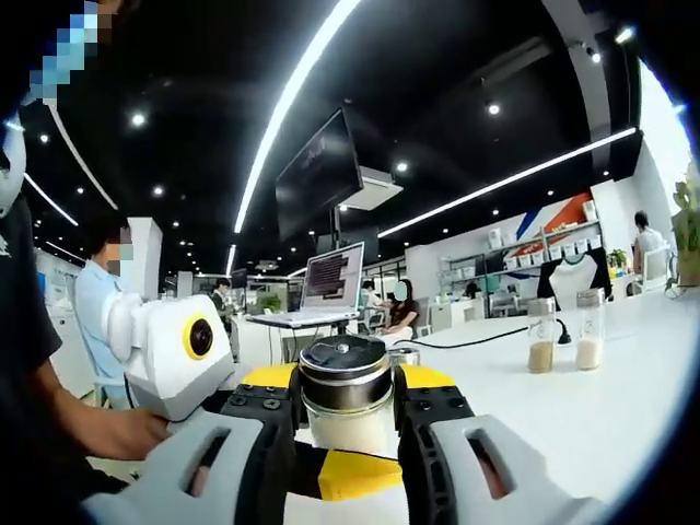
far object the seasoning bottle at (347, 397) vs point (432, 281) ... point (432, 281)
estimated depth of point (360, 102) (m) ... 2.2
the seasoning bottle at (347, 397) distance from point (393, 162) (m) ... 3.7
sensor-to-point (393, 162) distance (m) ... 3.3
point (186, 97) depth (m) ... 1.6
